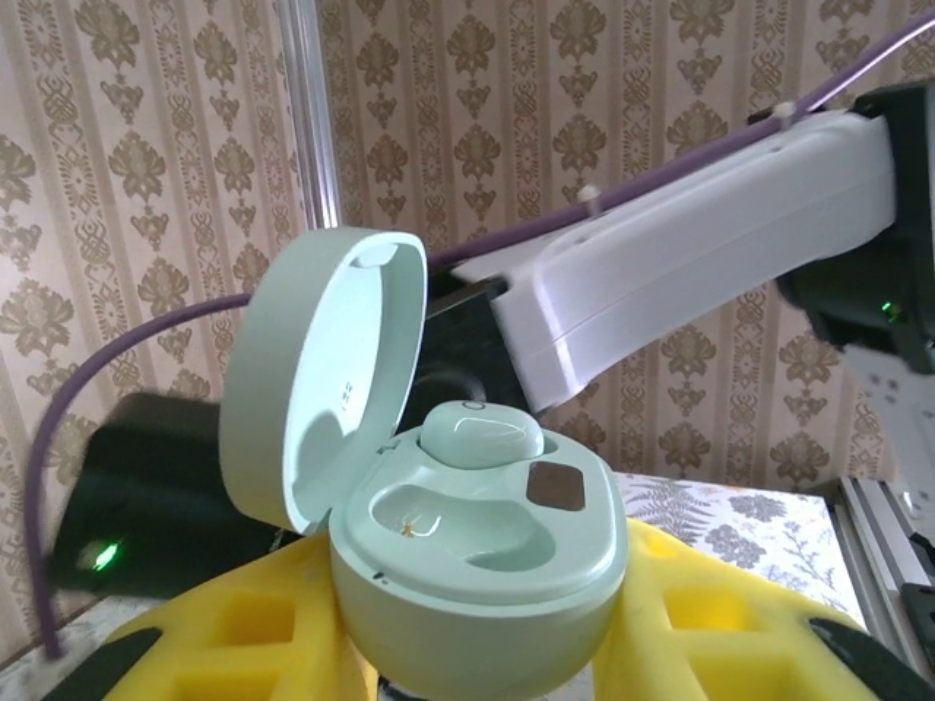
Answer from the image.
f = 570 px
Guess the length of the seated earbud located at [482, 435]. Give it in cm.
~2.1 centimeters

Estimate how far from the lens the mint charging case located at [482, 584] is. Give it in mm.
~59 millimeters

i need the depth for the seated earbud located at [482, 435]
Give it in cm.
~9.2 centimeters

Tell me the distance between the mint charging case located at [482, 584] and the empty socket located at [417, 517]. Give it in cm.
~1.8 centimeters

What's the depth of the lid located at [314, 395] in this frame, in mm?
~85 millimeters

